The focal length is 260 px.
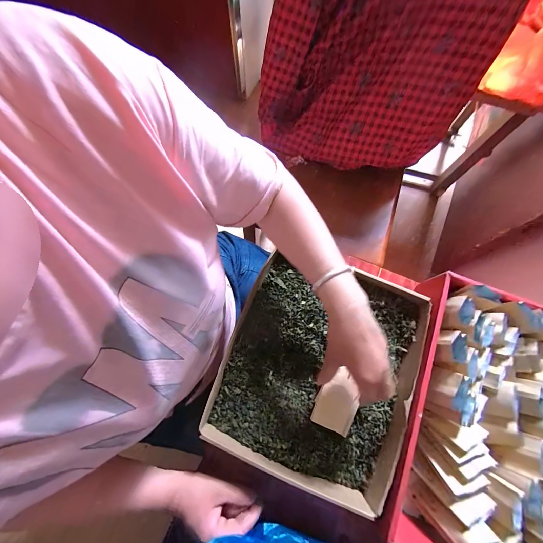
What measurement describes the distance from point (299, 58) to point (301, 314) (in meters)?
0.650

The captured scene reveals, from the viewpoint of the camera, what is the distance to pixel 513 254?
133.5 centimetres

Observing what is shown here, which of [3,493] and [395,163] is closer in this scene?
[3,493]

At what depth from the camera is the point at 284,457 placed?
392mm

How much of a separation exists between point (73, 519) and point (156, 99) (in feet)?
1.583

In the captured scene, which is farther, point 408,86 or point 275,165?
point 408,86

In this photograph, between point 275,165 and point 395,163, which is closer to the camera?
point 275,165

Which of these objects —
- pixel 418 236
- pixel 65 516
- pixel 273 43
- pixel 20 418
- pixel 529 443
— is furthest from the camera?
pixel 418 236

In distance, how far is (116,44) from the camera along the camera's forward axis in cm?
18.1

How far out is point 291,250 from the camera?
0.378m

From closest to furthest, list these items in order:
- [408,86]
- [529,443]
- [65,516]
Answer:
[65,516]
[529,443]
[408,86]

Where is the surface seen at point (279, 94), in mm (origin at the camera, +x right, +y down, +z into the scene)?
(22, -500, 747)

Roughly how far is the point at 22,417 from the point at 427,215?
146.5 cm

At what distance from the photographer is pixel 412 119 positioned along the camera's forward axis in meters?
0.653

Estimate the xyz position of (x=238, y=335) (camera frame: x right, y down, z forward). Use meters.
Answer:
(-0.052, 0.102, 0.425)

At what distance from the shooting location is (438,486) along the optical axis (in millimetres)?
386

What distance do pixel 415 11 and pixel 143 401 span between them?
2.793 ft

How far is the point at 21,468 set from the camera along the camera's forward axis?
200mm

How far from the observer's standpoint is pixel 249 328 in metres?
0.431

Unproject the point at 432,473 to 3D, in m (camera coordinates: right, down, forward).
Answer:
(0.242, 0.305, 0.399)

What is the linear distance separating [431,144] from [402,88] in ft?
0.594

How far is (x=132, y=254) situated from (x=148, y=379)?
0.131 metres

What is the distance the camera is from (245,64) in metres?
1.284
